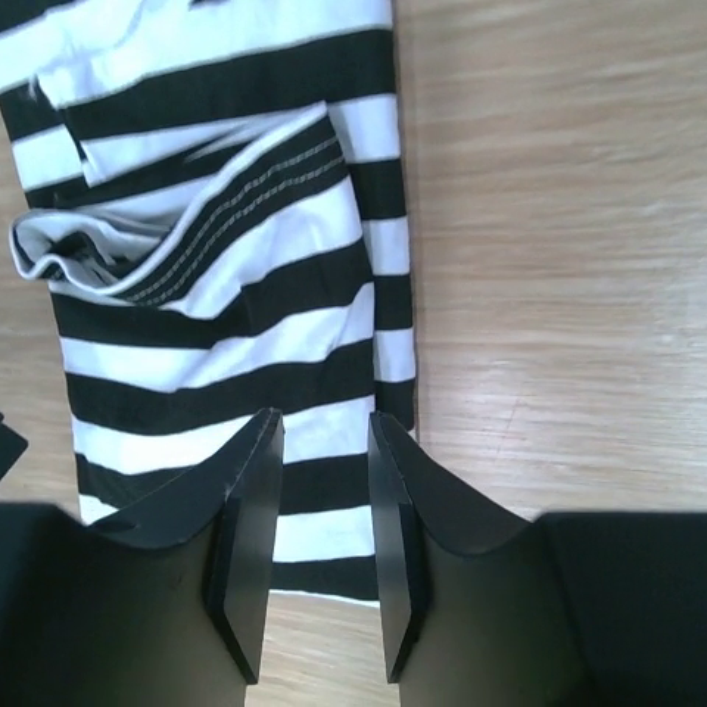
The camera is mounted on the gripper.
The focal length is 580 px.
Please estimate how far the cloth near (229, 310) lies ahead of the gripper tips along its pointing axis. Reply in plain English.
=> Close to 6.4 centimeters.
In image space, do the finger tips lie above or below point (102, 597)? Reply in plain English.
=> In the 2D image, the finger tips are above point (102, 597).
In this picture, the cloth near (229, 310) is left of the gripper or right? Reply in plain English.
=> Left, I think.
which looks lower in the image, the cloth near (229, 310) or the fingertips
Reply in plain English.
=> The fingertips are lower in the image.
